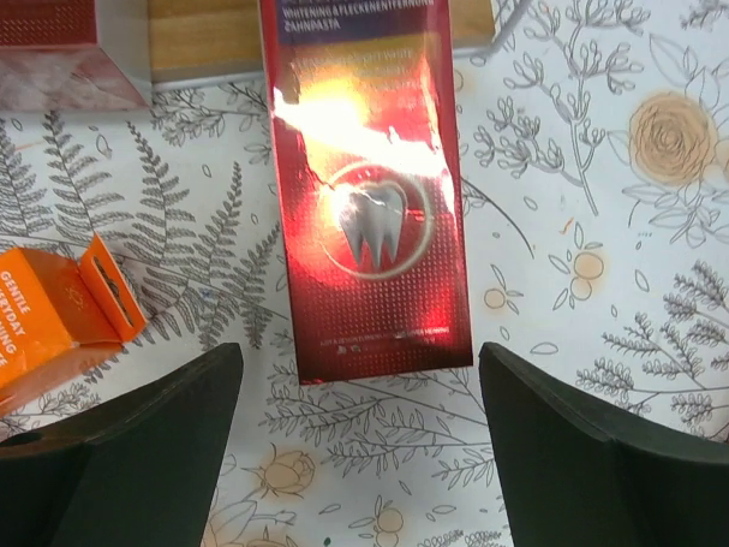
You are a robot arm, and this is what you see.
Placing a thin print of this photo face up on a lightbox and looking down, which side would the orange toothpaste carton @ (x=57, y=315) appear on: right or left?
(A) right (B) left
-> B
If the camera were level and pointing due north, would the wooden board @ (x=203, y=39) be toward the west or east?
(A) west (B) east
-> A
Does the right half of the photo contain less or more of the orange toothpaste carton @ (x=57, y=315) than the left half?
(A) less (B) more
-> A
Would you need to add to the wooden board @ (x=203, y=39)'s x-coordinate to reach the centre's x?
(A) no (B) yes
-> B
